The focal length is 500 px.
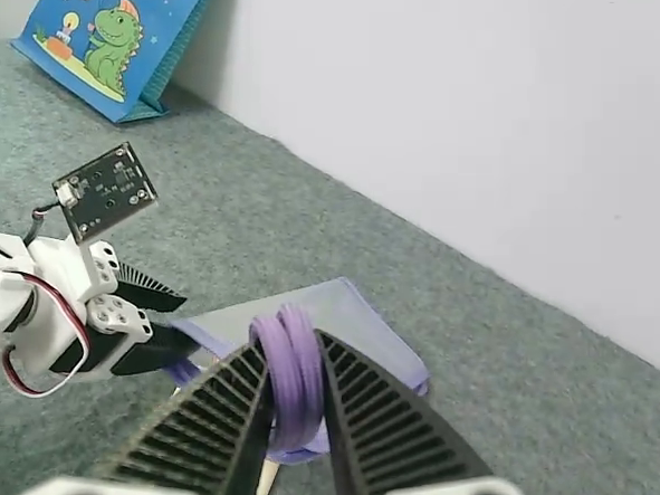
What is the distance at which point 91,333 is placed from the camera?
25.2 cm

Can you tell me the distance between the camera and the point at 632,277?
51.8cm

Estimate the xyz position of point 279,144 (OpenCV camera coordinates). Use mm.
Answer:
(-68, -139, 683)

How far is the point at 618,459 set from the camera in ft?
1.434

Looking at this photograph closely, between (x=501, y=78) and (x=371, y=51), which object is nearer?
(x=501, y=78)

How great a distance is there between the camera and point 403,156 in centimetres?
59.5

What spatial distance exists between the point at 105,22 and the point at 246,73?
0.173m

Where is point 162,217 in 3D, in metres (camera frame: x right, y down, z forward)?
(-0.169, -0.031, 0.515)

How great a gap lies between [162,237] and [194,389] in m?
0.416

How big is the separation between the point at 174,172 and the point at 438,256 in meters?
0.318

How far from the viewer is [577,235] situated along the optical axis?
0.528 metres

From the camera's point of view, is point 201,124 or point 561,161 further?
point 201,124

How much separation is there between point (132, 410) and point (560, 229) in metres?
0.444

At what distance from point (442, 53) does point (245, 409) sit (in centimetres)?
50.0

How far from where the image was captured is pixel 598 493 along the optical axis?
16.02 inches

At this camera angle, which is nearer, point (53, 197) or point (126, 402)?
point (126, 402)

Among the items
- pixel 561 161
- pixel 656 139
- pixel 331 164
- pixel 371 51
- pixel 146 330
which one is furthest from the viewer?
pixel 331 164

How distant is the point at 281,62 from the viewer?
0.626m

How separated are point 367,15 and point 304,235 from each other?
0.250 metres

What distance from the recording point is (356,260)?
1.790ft

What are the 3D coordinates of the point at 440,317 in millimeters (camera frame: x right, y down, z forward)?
(113, 72, 513)

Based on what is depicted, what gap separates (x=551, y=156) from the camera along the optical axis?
507 millimetres

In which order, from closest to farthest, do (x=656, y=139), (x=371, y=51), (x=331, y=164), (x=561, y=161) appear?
(x=656, y=139) → (x=561, y=161) → (x=371, y=51) → (x=331, y=164)
